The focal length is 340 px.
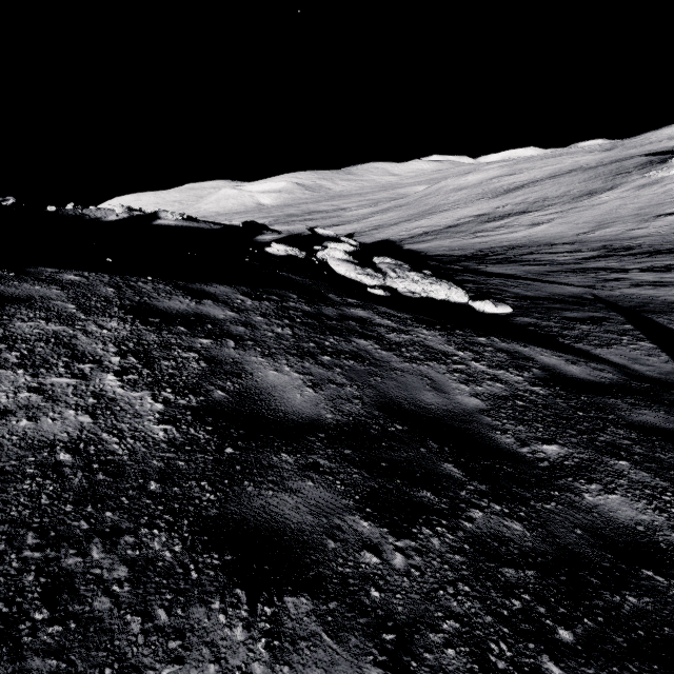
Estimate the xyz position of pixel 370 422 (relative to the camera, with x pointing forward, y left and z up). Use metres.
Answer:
(3.14, -0.31, -0.80)

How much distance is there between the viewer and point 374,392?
362cm

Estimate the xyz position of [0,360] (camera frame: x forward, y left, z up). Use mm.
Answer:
(2836, 2832, -199)

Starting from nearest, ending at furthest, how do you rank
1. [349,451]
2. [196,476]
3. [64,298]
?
[196,476], [349,451], [64,298]

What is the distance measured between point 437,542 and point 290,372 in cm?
212

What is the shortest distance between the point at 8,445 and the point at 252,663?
2.04 metres

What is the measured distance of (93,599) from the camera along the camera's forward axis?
57.7 inches

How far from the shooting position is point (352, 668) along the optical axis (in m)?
1.39

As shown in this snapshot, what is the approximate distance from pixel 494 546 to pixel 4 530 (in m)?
2.68

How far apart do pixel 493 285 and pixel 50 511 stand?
37.5 feet

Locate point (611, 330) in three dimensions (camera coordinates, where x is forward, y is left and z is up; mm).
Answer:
(7094, -5775, 144)

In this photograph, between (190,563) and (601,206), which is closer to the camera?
(190,563)

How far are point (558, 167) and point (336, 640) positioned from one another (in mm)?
71716

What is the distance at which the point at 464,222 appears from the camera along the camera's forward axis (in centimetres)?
3684

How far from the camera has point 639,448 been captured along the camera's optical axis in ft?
10.8

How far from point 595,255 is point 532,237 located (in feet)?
28.1

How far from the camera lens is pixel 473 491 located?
8.21 feet

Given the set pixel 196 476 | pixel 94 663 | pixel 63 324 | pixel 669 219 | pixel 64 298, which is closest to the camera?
pixel 94 663

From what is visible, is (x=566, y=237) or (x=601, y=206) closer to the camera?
(x=566, y=237)

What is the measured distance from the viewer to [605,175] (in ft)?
119

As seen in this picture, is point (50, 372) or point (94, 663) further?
point (50, 372)

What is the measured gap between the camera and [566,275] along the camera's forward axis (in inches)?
537

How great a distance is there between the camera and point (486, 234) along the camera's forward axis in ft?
96.0
